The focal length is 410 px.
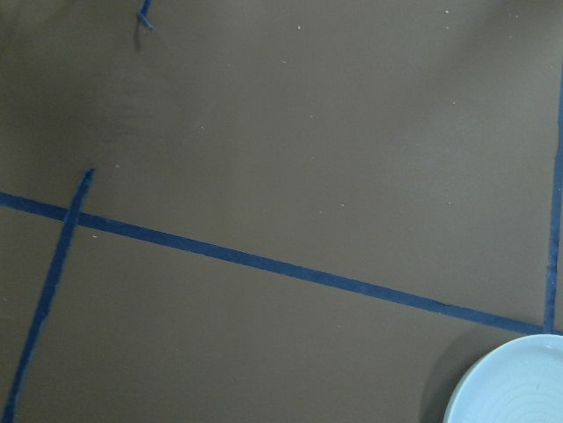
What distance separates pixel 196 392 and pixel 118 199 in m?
0.168

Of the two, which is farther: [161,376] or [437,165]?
[437,165]

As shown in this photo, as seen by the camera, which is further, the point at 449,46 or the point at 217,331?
the point at 449,46

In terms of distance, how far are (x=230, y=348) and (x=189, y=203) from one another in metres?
0.124

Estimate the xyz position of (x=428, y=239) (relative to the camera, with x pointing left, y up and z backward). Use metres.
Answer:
(-0.130, -0.023, -0.360)

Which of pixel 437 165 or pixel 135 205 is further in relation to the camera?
pixel 437 165

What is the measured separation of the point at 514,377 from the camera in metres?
0.341

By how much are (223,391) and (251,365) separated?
29 millimetres

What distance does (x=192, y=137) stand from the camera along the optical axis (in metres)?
0.358

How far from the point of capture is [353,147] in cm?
36.9

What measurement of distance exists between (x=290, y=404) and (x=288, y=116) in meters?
0.243

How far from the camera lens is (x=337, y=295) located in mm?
343

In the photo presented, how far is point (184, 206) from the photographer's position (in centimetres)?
34.5

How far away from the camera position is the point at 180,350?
32.4cm

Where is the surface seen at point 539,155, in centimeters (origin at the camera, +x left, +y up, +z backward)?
(-24.4, 5.5, -38.5)

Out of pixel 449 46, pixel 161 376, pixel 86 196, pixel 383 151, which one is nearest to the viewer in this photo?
pixel 161 376

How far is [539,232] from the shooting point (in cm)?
37.2

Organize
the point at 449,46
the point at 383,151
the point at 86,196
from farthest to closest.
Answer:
the point at 449,46 → the point at 383,151 → the point at 86,196

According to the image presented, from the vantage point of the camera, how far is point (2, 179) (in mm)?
336

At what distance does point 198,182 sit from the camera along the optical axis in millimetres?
350

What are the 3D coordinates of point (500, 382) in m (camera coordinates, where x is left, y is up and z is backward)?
(-0.183, -0.142, -0.340)

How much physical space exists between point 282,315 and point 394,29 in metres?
0.290

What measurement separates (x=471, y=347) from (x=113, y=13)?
43.3cm
